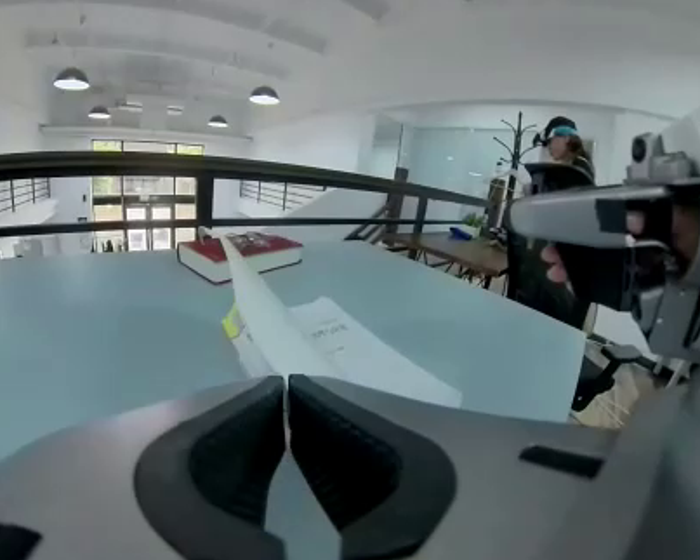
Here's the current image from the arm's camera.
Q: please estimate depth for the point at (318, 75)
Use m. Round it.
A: Maybe 4.3 m.
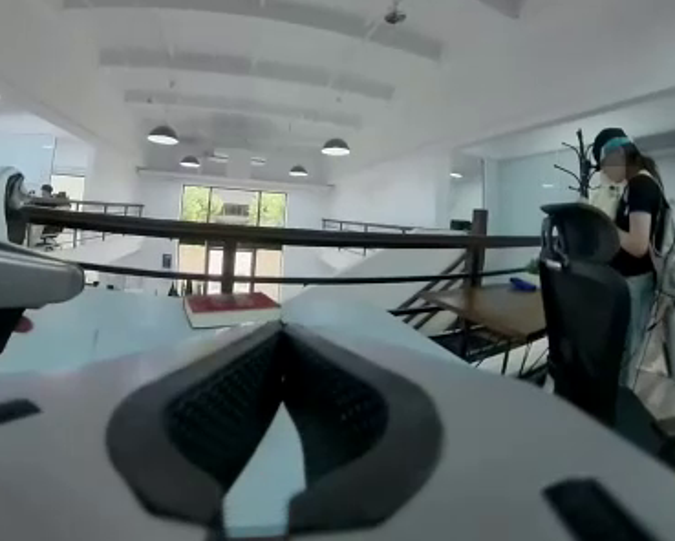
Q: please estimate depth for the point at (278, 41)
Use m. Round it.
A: Maybe 3.1 m.
